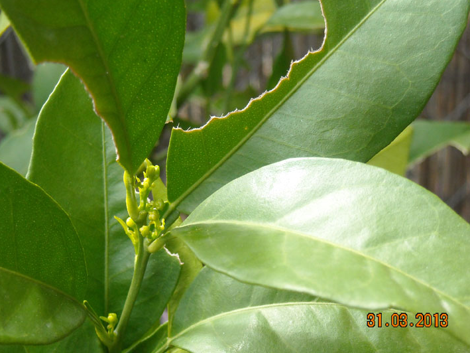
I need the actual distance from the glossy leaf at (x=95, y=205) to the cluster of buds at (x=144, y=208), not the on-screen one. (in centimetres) ~2.8 centimetres
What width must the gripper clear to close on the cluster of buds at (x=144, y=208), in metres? ~0.013 metres
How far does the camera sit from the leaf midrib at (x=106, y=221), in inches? ~8.6 inches
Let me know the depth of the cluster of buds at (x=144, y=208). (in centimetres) ~19.5 centimetres
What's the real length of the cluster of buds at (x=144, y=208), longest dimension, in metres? ~0.025 metres
